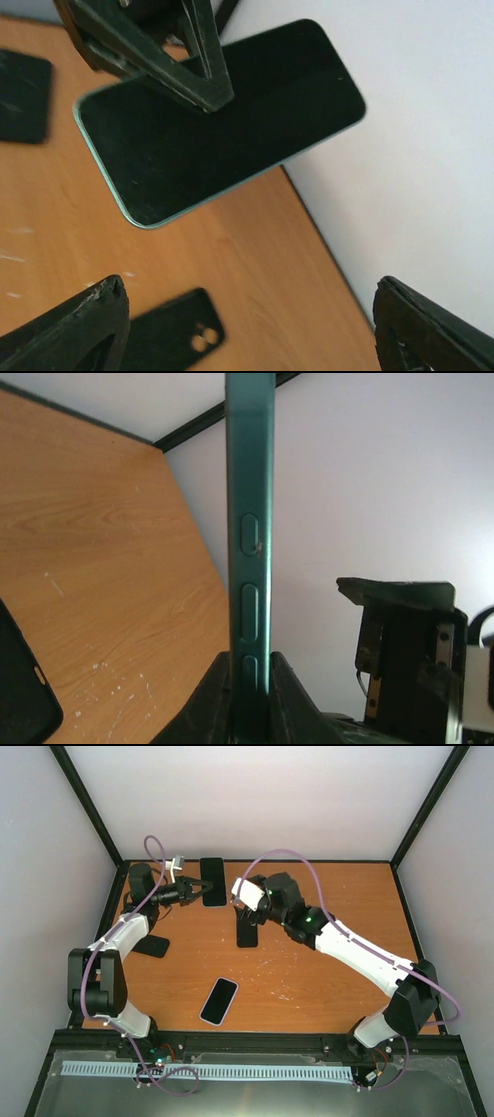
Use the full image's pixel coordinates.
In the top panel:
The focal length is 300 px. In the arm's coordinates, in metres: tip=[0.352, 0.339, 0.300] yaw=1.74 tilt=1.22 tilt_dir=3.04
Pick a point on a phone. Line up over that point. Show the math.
Phone: at (232, 116)
Going straight down, the gripper lands at: (80, 368)
Offset right in the picture ≈ -0.005 m (measured parallel to the ground, though from here the point appears right of the landing spot)
Offset up in the picture ≈ 0.087 m
Picture right, in the arm's axes = (cos(yaw), sin(yaw)) = (cos(1.74), sin(1.74)) = (-0.168, 0.986)
Picture up, in the arm's axes = (-sin(yaw), cos(yaw)) = (-0.986, -0.168)
Move = offset right · picture right + offset up · picture up = -0.005 · (-0.168, 0.986) + 0.087 · (-0.986, -0.168) = (-0.085, -0.020) m
Goal = tip + move = (0.352, 0.339) + (-0.085, -0.020) = (0.267, 0.319) m
Length of the move = √((-0.085)² + (-0.020)²) = 0.087 m
Lined up already (within 0.02 m)? 0.087 ≥ 0.02, so no
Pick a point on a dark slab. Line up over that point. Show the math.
Dark slab: at (23, 97)
Going straight down, the gripper lands at: (80, 368)
Offset right in the picture ≈ -0.160 m
Offset up in the picture ≈ 0.288 m
Picture right, in the arm's axes = (cos(yaw), sin(yaw)) = (cos(1.74), sin(1.74)) = (-0.168, 0.986)
Picture up, in the arm's axes = (-sin(yaw), cos(yaw)) = (-0.986, -0.168)
Move = offset right · picture right + offset up · picture up = -0.160 · (-0.168, 0.986) + 0.288 · (-0.986, -0.168) = (-0.257, -0.206) m
Goal = tip + move = (0.352, 0.339) + (-0.257, -0.206) = (0.095, 0.133) m
Length of the move = √((-0.257)² + (-0.206)²) = 0.329 m
Lined up already (within 0.02 m)? 0.329 ≥ 0.02, so no
